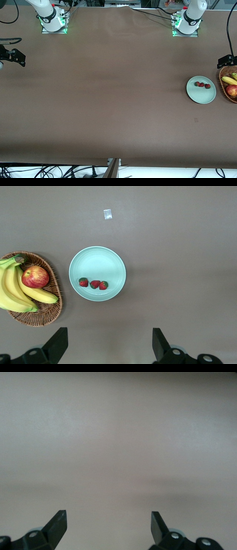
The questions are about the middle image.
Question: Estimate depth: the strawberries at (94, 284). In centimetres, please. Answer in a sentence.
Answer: The strawberries at (94, 284) has a depth from the camera of 50.9 cm.

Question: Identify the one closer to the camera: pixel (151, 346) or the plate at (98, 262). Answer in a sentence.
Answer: Depth-wise, of pixel (151, 346) and the plate at (98, 262), the nearer is the plate at (98, 262).

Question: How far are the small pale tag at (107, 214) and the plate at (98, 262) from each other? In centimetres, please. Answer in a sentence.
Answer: The straight-line distance between the small pale tag at (107, 214) and the plate at (98, 262) is 16.4 cm.

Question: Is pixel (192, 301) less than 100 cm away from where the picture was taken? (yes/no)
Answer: yes

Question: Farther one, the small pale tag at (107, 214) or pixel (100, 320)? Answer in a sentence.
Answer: Of the small pale tag at (107, 214) and pixel (100, 320), the one farther from the camera is pixel (100, 320).

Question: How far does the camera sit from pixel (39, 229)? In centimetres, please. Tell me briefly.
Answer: Looking through the camera, pixel (39, 229) is about 48.3 cm away.

